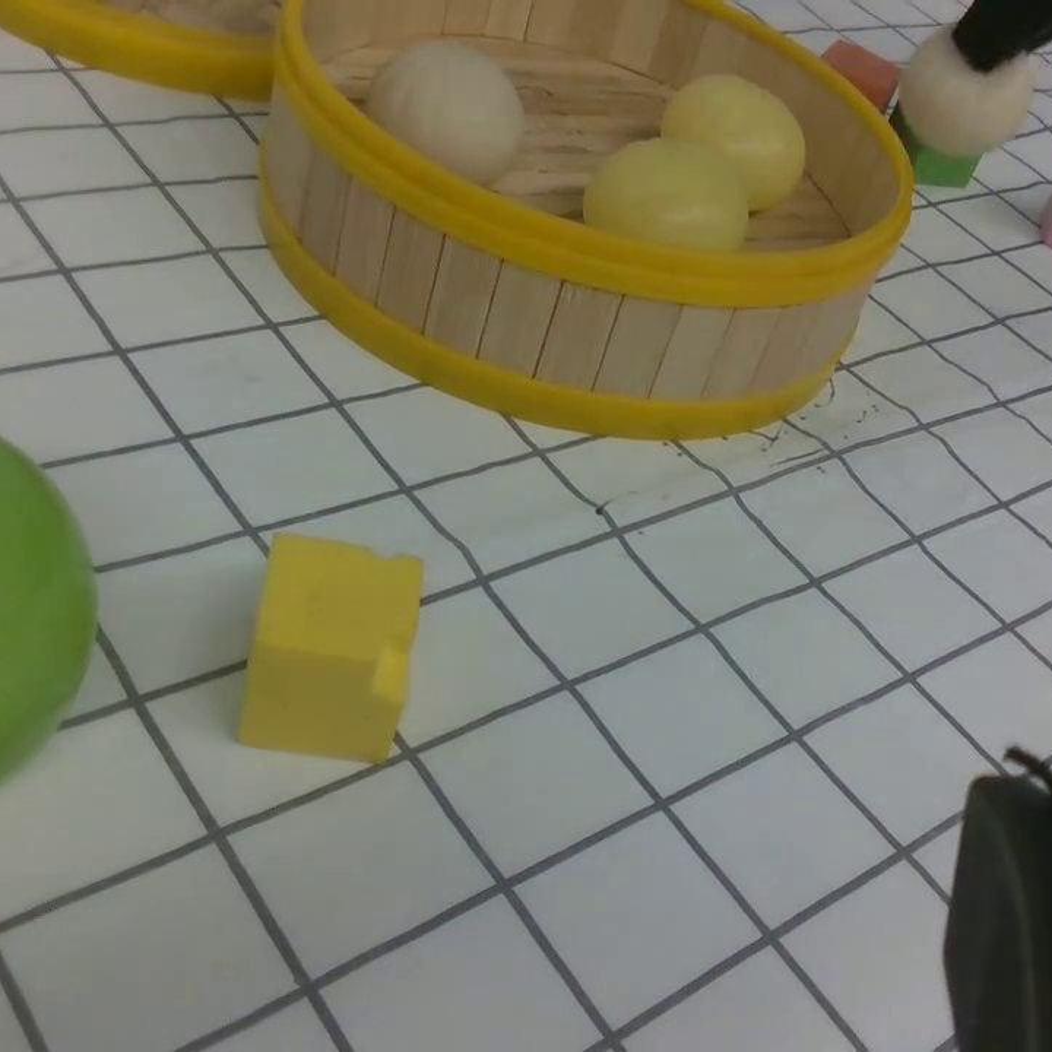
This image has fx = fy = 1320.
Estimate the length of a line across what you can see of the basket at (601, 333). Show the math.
Physical size ≈ 20.7 cm
Edges: (263, 219), (908, 219)
Apparent size = 908 − 263 = 645 px
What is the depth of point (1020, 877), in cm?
9.9
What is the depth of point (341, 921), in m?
0.262
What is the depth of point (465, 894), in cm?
27.4
